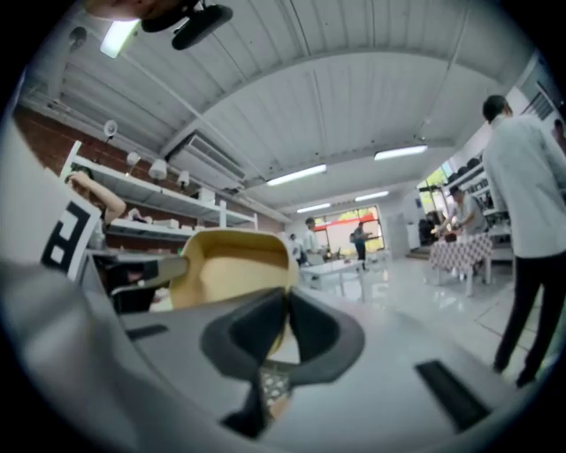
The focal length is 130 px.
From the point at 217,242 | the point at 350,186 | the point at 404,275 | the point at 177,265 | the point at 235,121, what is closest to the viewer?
the point at 177,265

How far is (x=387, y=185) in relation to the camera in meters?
3.664

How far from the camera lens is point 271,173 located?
3033 millimetres

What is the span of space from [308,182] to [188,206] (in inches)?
115.64

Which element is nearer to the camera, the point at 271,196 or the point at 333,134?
the point at 333,134

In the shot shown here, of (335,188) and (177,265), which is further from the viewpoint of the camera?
(335,188)

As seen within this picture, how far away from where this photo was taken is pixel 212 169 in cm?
200.2

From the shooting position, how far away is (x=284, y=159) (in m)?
2.588

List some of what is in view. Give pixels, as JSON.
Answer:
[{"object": "container", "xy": [232, 264]}]

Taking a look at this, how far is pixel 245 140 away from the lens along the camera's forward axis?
6.390 feet

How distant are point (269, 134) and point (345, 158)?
63.24 inches

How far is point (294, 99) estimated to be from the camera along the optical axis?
1358 mm

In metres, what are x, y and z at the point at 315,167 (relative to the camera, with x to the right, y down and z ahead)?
(0.512, -1.019, 2.320)

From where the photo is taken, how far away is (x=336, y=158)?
2536 mm

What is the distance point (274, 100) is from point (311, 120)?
0.654 m

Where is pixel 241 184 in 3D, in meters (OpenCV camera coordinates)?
(-1.154, -0.968, 3.180)

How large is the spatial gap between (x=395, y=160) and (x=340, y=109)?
2265 mm

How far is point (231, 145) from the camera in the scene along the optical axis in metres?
1.676
